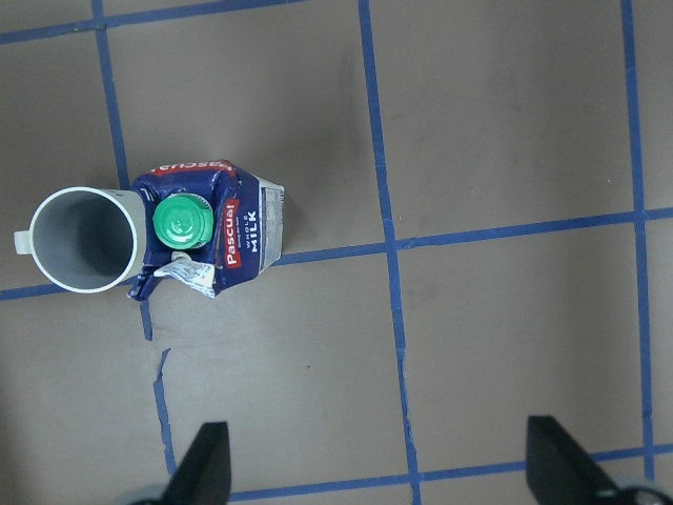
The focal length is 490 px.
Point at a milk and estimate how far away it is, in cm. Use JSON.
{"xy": [210, 225], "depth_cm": 33.4}
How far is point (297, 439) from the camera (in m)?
0.50
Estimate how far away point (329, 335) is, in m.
0.48
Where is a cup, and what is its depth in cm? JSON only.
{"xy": [83, 241], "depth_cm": 44.8}
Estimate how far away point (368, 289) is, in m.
0.48
